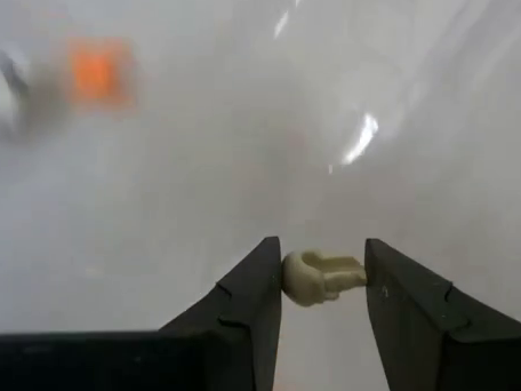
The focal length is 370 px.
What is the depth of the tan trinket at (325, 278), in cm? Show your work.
True size ≈ 1.2 cm
Edges: (325, 255), (325, 301)
Size in pixels = 301 − 255 = 46 px
Depth = focal length × true size ÷ size in pixels = 370 × 1.2 ÷ 46 = 9.7 cm
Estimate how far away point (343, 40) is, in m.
0.149
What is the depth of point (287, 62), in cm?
14.9
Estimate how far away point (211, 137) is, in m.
0.152
